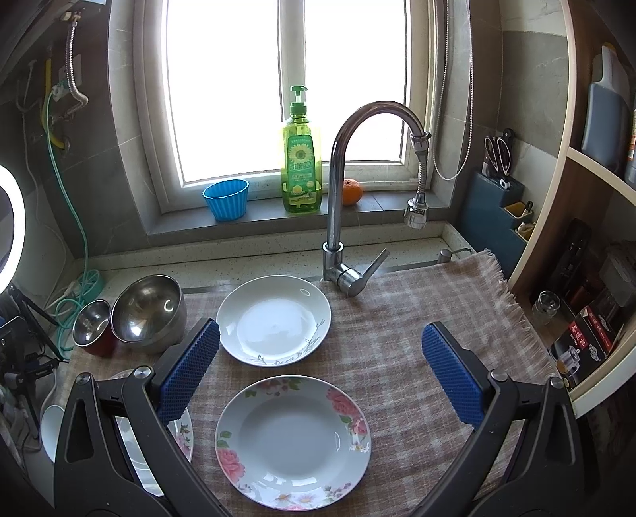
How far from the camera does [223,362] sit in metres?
0.320

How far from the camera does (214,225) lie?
532 mm

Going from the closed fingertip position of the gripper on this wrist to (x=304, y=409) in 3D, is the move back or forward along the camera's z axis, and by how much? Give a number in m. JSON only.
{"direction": "forward", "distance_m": 0.135}

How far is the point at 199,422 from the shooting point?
0.242 m

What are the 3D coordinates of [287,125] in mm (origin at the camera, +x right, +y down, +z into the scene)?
(-64, -257, 452)

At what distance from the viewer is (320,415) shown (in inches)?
10.12

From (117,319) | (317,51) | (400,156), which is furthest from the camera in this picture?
(400,156)

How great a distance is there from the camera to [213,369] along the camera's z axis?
1.014ft

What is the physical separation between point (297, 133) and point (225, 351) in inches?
16.56

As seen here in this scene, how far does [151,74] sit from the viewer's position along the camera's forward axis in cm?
37.0

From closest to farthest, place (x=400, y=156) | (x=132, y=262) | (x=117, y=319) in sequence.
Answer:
(x=117, y=319) < (x=132, y=262) < (x=400, y=156)

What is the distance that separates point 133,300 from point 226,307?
18.0 centimetres

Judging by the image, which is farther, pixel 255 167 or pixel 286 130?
pixel 255 167

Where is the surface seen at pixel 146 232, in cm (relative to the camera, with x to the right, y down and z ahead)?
(-43.4, -4.7, 50.4)

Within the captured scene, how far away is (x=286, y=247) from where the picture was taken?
1.895ft

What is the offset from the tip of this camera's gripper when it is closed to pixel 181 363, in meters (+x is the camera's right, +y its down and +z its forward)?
(-0.052, 0.005, -0.055)

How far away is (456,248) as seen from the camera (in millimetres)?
556

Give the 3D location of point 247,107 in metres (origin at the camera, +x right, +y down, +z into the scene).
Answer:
(-0.177, -0.357, 0.512)

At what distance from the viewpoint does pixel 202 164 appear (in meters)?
0.580

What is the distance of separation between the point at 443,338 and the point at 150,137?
0.692 m

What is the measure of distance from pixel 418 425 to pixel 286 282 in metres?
0.317

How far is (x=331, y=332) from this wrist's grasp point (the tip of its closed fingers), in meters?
0.257

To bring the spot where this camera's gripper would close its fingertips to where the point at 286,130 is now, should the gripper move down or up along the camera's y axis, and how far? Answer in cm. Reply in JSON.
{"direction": "up", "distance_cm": 28.3}

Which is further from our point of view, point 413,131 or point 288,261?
point 288,261

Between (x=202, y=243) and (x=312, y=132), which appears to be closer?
(x=312, y=132)

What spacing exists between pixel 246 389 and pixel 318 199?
42.2 centimetres

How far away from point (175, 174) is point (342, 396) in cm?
63.0
